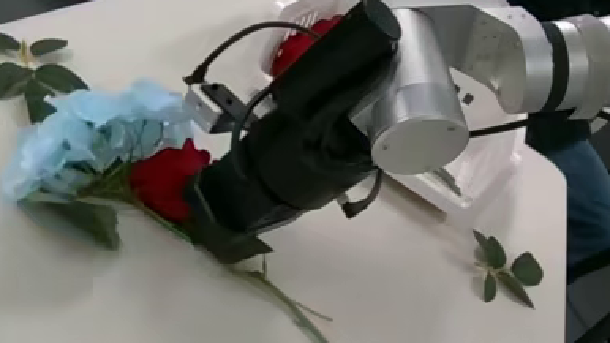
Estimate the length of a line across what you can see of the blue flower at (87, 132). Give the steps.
Real span ≈ 6.8 cm
Edge pixels: (70, 95), (104, 169)
Apparent span = √((104 − 70)² + (169 − 95)²) = 81 px
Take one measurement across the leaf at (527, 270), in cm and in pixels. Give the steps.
Real span ≈ 4.5 cm
Edge pixels: (516, 259), (540, 282)
Apparent span = √((540 − 516)² + (282 − 259)²) = 33 px
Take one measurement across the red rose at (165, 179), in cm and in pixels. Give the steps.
Real span ≈ 5.9 cm
Edge pixels: (154, 211), (176, 148)
Apparent span = √((176 − 154)² + (211 − 148)²) = 67 px
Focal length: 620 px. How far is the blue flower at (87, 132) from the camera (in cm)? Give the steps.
Depth = focal length × real span ÷ apparent span = 620 × 6.8 ÷ 81 = 52.0 cm
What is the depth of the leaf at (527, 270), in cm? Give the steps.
Depth = focal length × real span ÷ apparent span = 620 × 4.5 ÷ 33 = 84.5 cm
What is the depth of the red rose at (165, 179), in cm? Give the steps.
Depth = focal length × real span ÷ apparent span = 620 × 5.9 ÷ 67 = 54.6 cm
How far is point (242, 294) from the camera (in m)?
0.55
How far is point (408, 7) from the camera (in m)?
0.43
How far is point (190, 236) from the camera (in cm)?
56.7
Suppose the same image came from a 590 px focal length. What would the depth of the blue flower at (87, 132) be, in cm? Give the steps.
Depth = focal length × real span ÷ apparent span = 590 × 6.8 ÷ 81 = 49.5 cm
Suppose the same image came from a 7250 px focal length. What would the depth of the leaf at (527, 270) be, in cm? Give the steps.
Depth = focal length × real span ÷ apparent span = 7250 × 4.5 ÷ 33 = 988.6 cm
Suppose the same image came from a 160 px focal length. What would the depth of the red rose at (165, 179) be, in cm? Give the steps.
Depth = focal length × real span ÷ apparent span = 160 × 5.9 ÷ 67 = 14.1 cm
